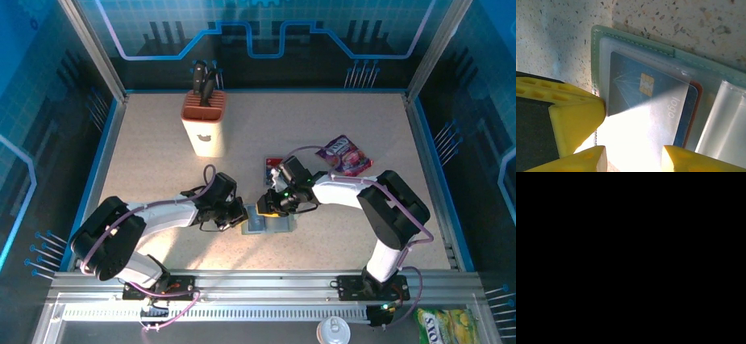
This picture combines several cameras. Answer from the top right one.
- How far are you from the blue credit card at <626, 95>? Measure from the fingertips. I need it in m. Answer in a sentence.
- From the fingertips, the distance to the blue credit card at <626, 95> comes to 0.035 meters.
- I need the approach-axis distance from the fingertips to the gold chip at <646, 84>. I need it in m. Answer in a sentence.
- The along-axis distance from the fingertips to the gold chip at <646, 84> works out to 0.023 meters.
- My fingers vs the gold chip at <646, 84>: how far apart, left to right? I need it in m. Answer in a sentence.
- The TCP must translate sideways to align with the gold chip at <646, 84>, by 0.006 meters to the right.
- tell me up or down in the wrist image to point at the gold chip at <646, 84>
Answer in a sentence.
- In the camera picture, the vertical way to aim at the gold chip at <646, 84> is up.
